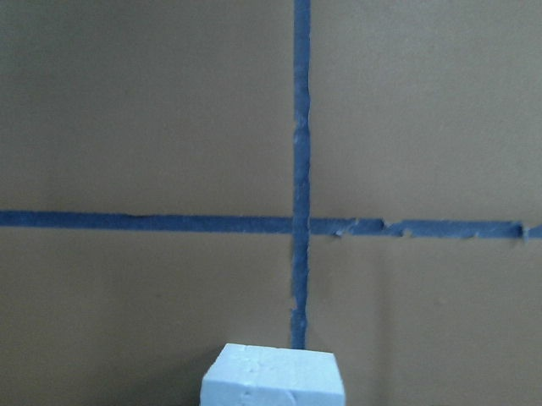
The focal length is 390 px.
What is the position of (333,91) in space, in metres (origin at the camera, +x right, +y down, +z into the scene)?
(0.037, -0.066, 0.235)

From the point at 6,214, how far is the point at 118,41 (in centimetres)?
12.5

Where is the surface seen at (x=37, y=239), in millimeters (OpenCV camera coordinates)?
(-140, 23, 234)

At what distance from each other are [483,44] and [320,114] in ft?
0.348

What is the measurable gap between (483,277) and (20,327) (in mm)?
270

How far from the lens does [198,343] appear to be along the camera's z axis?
225 mm

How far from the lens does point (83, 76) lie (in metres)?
0.242

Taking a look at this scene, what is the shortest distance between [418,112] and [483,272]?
0.327ft

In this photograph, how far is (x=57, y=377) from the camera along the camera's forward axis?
0.226m

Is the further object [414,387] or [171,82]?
[171,82]

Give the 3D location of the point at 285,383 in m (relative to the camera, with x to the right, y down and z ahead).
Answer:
(0.006, 0.077, 0.167)

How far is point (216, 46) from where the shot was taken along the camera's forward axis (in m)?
0.240

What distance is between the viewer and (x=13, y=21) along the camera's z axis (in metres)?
0.247

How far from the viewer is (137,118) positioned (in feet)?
0.781

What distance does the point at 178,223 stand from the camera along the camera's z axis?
23.1 cm

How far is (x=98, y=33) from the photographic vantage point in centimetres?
24.4

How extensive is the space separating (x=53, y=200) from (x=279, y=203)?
0.136 meters

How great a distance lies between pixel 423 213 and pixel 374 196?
0.029 metres

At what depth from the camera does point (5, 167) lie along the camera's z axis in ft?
0.783
